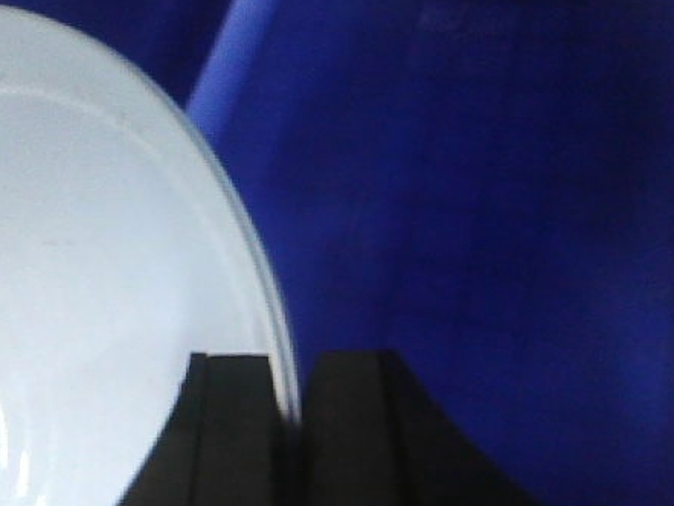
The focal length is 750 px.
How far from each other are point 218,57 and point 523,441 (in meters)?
0.311

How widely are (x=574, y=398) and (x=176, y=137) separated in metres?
0.284

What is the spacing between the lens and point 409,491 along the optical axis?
8.6cm

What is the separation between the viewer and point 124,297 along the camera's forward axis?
13.8cm

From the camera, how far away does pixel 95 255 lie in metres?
0.141

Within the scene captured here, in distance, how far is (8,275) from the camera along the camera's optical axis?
0.149m

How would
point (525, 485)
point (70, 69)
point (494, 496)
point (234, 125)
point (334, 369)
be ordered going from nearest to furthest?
point (494, 496) < point (334, 369) < point (70, 69) < point (525, 485) < point (234, 125)

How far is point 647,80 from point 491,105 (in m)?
0.084

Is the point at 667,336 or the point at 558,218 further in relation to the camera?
the point at 558,218

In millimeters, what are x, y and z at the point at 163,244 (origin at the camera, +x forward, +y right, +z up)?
(134, -31, 1)

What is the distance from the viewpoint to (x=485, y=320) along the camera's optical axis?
38.4cm

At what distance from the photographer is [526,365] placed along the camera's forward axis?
36.9 centimetres

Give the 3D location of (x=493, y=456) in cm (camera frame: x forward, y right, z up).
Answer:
(35.3, 6.9, -9.1)

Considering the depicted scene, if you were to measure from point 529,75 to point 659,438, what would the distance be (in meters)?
0.214

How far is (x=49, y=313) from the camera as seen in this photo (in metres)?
0.145

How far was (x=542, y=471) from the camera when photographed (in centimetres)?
34.5

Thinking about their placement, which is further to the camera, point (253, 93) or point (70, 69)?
point (253, 93)

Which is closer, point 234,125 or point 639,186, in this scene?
point 639,186

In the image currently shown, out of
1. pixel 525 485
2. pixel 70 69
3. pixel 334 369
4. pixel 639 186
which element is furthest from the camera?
pixel 639 186

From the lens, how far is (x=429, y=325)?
38.8cm

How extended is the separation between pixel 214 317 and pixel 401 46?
0.385 metres

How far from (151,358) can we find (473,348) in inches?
10.35

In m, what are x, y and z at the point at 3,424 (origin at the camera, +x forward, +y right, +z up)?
(0.147, -0.065, -0.033)
